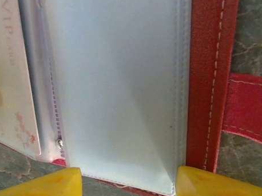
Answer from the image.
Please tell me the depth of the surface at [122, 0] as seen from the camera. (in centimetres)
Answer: Approx. 7.6 cm
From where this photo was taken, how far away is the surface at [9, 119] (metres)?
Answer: Approx. 0.127 m
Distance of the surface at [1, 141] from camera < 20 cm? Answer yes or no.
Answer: Yes
